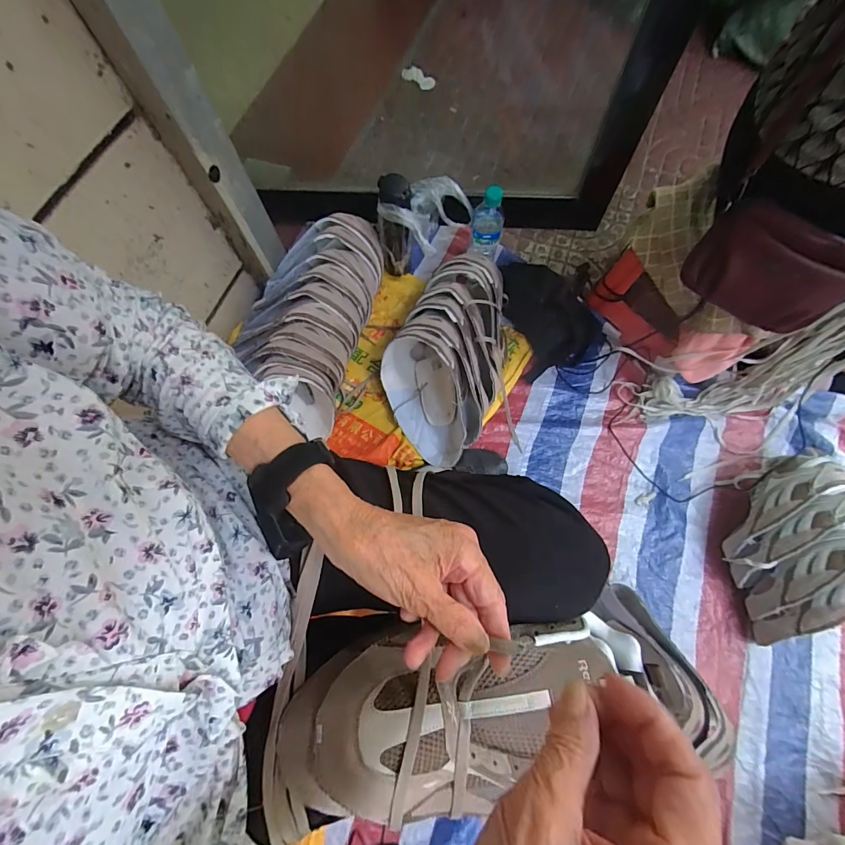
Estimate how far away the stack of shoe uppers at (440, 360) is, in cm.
77.6
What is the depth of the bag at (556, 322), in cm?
89.9
